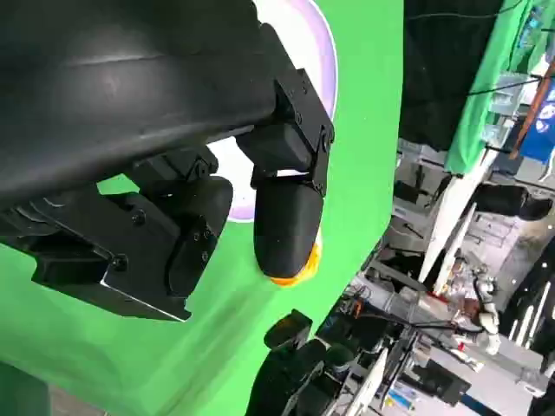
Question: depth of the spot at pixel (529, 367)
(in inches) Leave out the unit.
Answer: 87.7

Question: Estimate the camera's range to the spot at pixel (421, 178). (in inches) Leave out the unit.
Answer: 135.1

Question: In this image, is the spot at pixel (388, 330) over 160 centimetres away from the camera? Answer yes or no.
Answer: yes

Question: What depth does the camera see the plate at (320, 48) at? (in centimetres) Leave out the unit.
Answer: 33.1

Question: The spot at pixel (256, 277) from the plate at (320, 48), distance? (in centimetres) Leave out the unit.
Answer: 26.8

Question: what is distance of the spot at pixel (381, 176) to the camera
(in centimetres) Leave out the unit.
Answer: 65.4

